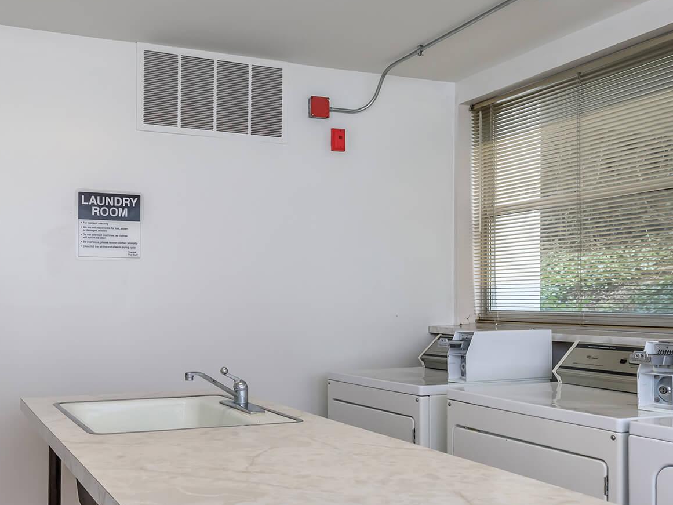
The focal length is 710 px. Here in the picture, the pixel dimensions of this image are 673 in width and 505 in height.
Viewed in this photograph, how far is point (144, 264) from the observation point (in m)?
3.40

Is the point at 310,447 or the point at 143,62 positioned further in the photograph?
the point at 143,62

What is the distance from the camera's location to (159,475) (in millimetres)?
1427

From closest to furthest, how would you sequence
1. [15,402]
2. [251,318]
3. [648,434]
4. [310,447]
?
1. [310,447]
2. [648,434]
3. [15,402]
4. [251,318]

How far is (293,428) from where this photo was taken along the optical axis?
6.62 feet

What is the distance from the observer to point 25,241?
10.3 feet

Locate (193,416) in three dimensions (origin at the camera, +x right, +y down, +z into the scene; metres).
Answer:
(-0.52, 0.60, 2.51)

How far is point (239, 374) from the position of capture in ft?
11.9

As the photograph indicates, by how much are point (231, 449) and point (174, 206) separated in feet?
6.59

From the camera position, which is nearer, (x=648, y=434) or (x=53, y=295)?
(x=648, y=434)

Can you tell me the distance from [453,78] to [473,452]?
2.34m

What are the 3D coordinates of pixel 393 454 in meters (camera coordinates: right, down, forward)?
(0.13, 0.48, 1.70)

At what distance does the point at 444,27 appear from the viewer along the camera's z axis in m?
3.52

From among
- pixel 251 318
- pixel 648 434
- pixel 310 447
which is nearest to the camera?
pixel 310 447

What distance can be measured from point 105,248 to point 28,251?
0.36 metres

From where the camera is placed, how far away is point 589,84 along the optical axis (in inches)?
146

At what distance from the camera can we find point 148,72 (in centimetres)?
346

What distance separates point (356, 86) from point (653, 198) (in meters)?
1.60

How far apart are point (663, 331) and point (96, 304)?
8.17 feet

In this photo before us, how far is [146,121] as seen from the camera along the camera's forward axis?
3458 millimetres

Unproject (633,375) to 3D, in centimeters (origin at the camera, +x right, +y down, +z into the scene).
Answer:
(109, 47, 289)

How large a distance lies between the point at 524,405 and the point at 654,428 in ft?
1.59

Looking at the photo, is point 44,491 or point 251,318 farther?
point 251,318
